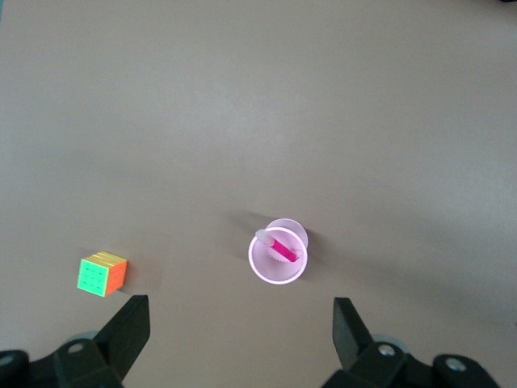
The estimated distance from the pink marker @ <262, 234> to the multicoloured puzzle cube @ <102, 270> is 32.9 centimeters.
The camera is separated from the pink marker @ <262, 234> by 46.4 centimeters.
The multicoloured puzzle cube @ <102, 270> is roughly 8.2 centimeters across.
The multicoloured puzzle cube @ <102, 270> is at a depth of 58.0 centimeters.
